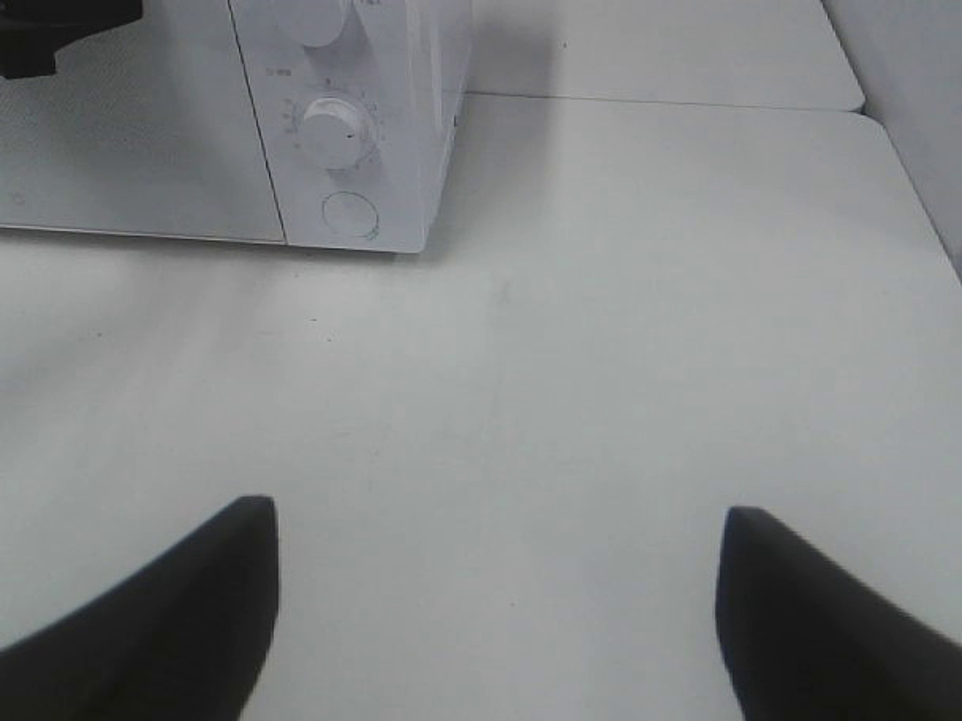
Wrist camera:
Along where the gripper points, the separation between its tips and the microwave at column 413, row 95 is 35.6 cm.
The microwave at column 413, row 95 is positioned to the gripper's left.
